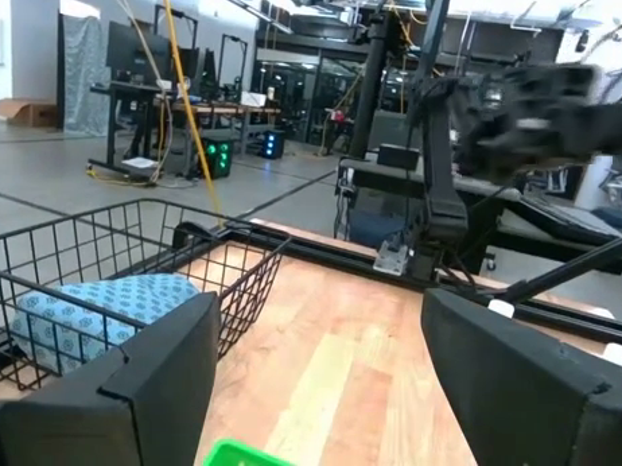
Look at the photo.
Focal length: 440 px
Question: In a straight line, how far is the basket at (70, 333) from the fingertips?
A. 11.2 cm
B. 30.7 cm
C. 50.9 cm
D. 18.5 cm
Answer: B. 30.7 cm

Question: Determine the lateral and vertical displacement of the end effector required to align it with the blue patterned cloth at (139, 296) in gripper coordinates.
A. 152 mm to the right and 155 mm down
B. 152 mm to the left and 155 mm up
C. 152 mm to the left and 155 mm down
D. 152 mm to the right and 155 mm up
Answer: C. 152 mm to the left and 155 mm down

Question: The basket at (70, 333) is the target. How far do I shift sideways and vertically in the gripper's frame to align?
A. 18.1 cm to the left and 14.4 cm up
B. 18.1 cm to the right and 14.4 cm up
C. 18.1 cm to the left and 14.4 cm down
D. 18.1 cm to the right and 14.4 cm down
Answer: C. 18.1 cm to the left and 14.4 cm down

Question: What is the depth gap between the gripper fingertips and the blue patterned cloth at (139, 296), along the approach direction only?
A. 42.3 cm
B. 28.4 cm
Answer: B. 28.4 cm

